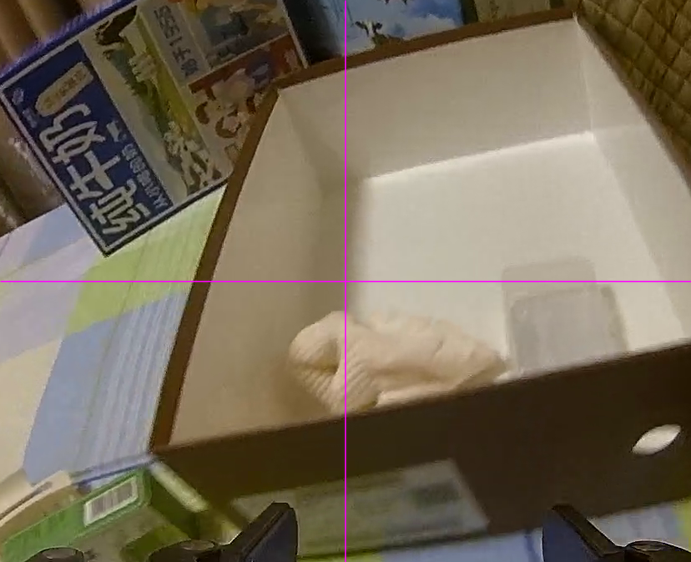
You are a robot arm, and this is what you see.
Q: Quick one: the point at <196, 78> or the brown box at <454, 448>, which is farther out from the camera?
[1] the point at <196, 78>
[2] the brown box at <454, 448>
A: [1] the point at <196, 78>
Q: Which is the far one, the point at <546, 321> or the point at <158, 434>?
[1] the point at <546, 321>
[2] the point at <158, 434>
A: [1] the point at <546, 321>
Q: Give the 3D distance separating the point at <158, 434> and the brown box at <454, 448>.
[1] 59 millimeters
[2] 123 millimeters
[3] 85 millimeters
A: [2] 123 millimeters
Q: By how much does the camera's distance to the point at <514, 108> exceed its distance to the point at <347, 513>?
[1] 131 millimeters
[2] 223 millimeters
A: [2] 223 millimeters
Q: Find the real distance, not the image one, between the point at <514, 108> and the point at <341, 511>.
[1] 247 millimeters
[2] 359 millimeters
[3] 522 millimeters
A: [2] 359 millimeters
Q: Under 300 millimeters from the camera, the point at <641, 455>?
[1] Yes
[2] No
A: [1] Yes
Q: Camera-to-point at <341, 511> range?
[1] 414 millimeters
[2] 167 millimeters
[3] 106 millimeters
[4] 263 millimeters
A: [4] 263 millimeters
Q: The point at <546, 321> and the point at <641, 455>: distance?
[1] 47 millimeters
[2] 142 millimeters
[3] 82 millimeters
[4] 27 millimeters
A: [2] 142 millimeters
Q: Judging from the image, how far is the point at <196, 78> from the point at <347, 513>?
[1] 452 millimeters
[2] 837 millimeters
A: [1] 452 millimeters
